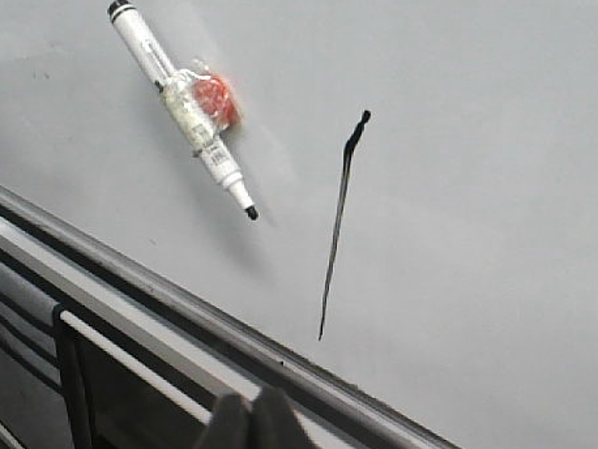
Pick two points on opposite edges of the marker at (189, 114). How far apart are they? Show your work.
True span ≈ 13.5 cm
Opposite edges: (118, 0), (256, 219)
Apparent span = √((256 - 118)² + (219 - 0)²) = 259 px
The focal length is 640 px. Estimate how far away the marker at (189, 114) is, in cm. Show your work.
Distance = focal length × true span / apparent span = 640 × 13.5 / 259 = 33.4 cm
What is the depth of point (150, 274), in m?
0.458
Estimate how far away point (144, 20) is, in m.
0.360
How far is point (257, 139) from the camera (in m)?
0.331
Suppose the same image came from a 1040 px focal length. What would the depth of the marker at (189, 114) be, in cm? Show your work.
Distance = focal length × true span / apparent span = 1040 × 13.5 / 259 = 54.2 cm
